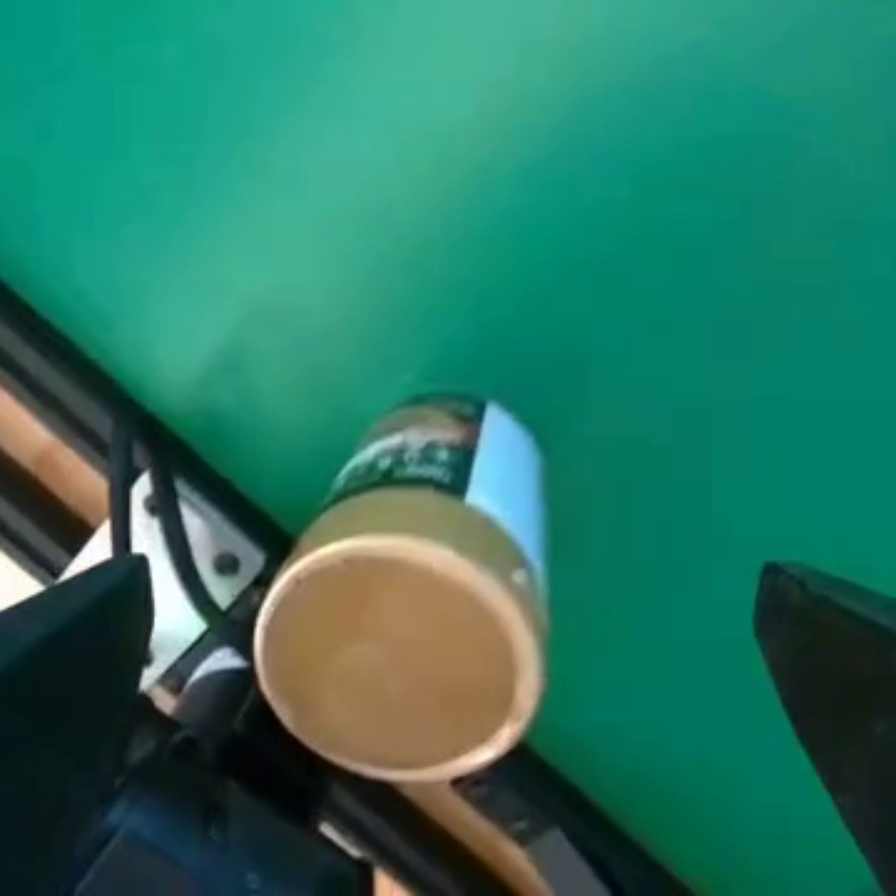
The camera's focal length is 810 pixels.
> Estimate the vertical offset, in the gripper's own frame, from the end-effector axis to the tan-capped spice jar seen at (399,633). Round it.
down 3 cm
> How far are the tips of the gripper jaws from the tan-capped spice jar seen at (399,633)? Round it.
5 cm
